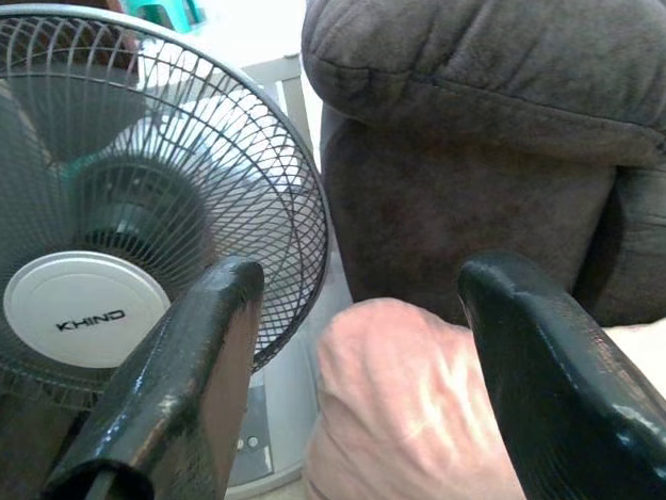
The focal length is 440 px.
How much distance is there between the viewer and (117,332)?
27.6 cm

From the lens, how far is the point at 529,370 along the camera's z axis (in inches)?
2.70

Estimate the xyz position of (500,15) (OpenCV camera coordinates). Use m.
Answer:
(0.087, -0.123, 0.223)

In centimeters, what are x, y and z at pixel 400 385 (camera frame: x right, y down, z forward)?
(5.0, 10.1, 32.5)

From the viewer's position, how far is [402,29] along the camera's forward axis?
226mm

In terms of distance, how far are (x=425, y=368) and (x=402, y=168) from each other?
0.15 meters

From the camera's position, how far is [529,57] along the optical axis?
0.23 metres

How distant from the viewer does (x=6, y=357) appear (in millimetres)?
304

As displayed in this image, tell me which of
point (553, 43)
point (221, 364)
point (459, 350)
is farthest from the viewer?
point (459, 350)

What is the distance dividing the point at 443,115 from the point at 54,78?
0.23 metres

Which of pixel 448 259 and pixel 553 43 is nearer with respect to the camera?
pixel 553 43

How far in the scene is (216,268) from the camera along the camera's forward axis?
0.09m

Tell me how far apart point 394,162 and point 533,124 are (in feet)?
0.29

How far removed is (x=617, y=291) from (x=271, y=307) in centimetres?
29.9

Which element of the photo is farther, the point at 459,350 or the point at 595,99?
the point at 459,350

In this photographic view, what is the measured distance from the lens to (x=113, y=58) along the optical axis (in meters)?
0.26

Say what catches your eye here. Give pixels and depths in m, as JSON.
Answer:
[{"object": "pillow", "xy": [417, 408], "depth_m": 0.320}]

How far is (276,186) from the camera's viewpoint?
0.33 meters
